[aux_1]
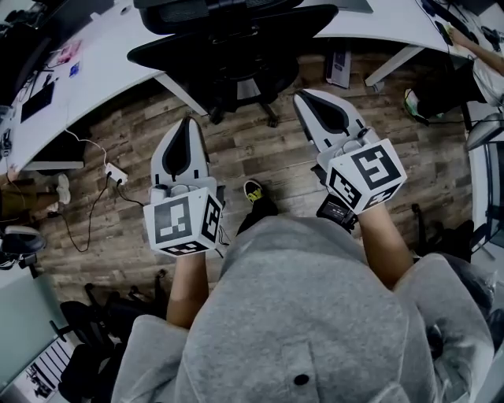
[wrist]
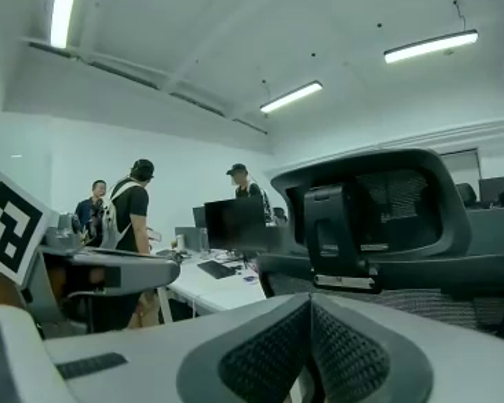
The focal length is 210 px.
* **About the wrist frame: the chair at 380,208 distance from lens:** 25 cm
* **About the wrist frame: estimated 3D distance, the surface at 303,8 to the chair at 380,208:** 291 cm
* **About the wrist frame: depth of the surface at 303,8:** 191 cm
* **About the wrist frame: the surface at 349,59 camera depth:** 266 cm
